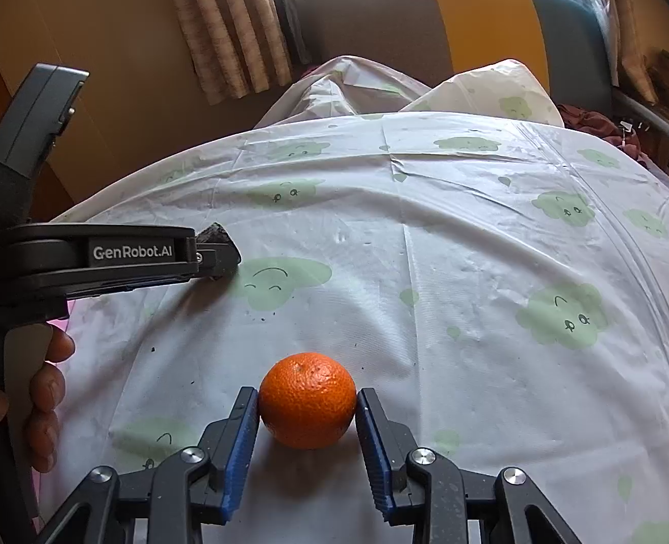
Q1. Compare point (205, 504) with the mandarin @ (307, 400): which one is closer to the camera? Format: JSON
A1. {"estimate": "point (205, 504)"}

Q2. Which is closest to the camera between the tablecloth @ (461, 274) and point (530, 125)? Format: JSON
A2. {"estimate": "tablecloth @ (461, 274)"}

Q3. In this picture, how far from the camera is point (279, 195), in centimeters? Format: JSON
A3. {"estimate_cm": 26}

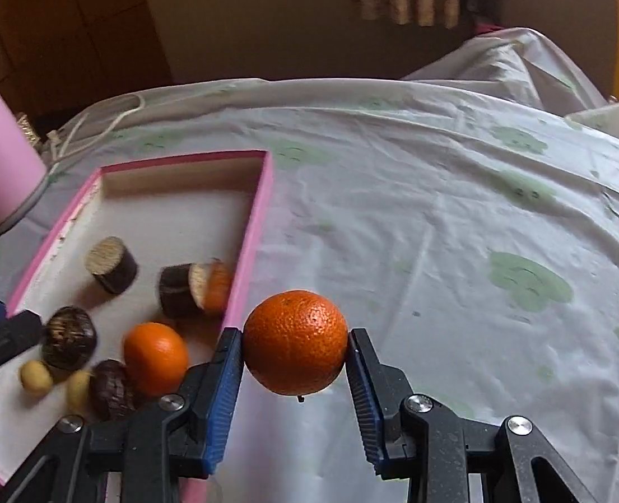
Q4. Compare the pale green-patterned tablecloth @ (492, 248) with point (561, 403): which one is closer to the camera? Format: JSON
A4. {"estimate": "point (561, 403)"}

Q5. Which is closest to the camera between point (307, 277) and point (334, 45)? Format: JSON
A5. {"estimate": "point (307, 277)"}

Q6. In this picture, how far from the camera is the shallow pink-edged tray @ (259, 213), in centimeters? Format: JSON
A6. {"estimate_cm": 24}

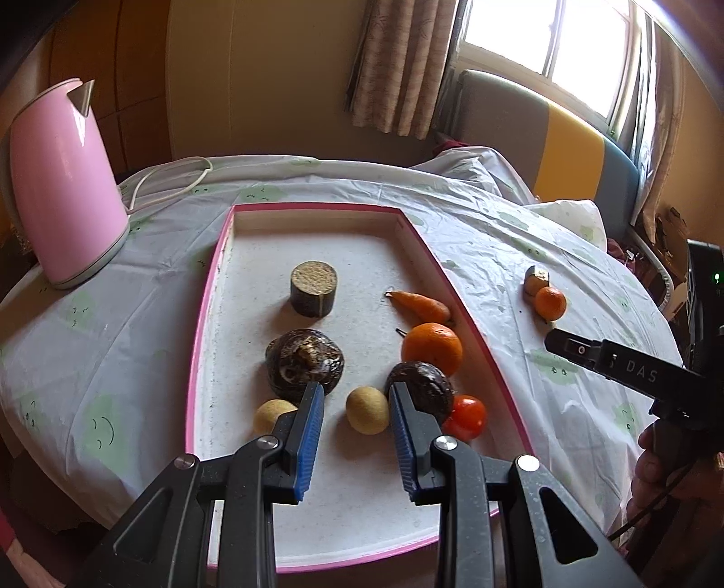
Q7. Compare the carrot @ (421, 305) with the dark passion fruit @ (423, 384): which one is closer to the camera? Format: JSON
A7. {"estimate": "dark passion fruit"}

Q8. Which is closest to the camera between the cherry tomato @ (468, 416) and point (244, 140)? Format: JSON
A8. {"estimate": "cherry tomato @ (468, 416)"}

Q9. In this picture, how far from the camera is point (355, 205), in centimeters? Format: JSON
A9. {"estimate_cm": 29}

